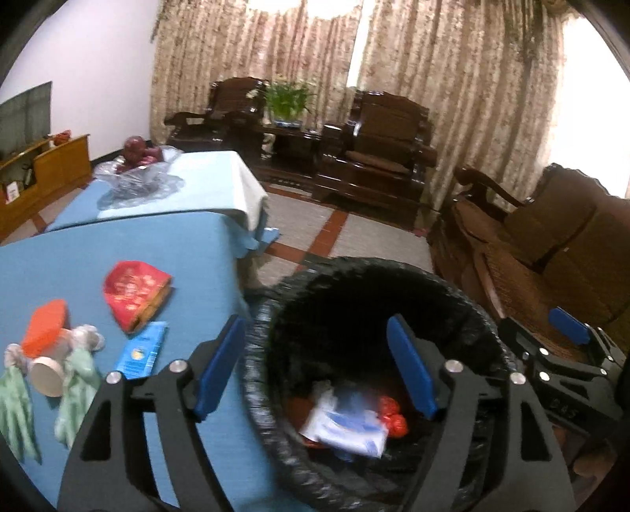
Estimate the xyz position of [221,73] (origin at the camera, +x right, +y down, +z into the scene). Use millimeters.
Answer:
(-1154, -2239, 2112)

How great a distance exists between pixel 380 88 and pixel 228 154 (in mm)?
1851

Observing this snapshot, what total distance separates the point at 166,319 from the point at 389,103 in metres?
2.333

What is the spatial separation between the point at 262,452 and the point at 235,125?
225.5 centimetres

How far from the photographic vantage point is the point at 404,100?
1.774m

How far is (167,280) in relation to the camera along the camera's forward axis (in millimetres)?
265

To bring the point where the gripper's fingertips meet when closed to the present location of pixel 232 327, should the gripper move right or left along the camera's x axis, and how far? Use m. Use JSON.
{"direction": "left", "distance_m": 0.036}

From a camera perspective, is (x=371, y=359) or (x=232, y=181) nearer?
(x=371, y=359)

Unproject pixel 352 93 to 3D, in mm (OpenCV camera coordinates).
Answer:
(350, -1606, 1943)

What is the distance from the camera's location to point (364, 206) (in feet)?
6.229

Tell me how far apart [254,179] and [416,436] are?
3.315 ft

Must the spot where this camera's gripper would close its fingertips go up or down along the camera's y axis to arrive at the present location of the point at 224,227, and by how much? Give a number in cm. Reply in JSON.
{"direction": "up", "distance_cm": 9.4}

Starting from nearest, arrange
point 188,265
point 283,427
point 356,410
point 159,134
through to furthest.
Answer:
point 283,427 < point 188,265 < point 356,410 < point 159,134

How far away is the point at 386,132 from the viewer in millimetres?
1898

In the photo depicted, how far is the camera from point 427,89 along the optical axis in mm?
1708

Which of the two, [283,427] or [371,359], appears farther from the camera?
[371,359]

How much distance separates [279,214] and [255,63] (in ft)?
6.302

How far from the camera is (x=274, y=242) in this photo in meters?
1.300

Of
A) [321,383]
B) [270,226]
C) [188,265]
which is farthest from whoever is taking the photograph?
[270,226]

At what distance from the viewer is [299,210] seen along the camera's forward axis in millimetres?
1660

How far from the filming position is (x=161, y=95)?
2.403m

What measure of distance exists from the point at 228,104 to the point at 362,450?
114.04 inches

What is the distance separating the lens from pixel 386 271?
34.0cm

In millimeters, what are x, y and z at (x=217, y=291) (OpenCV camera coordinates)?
(-128, 42, 294)

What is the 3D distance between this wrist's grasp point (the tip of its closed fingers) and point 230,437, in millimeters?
140

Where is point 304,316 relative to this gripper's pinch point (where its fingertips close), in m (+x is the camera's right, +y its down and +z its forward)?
(-0.014, 0.035, 0.155)

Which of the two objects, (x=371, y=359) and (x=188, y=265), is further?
(x=371, y=359)
